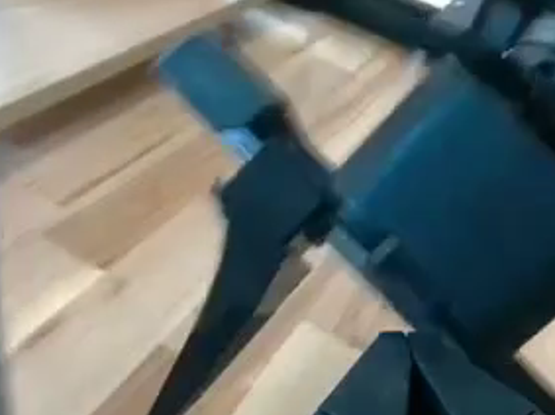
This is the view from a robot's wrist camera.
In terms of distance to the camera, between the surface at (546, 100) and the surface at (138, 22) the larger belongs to the surface at (138, 22).
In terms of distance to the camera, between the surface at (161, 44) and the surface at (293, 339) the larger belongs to the surface at (161, 44).
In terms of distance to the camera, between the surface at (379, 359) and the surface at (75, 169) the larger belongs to the surface at (75, 169).
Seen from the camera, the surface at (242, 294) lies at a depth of 0.176 m.
